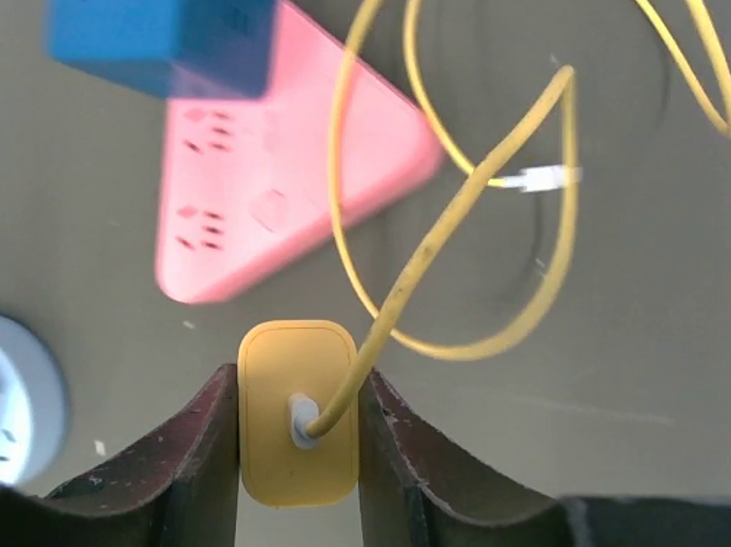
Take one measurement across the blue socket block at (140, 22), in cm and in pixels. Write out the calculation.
Actual size ≈ 8.0 cm
Endpoints: (48, 22), (273, 22)
Size in the image = 273 − 48 = 225 px
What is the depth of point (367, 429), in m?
0.100
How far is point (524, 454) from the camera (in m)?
0.255
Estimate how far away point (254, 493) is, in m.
0.129
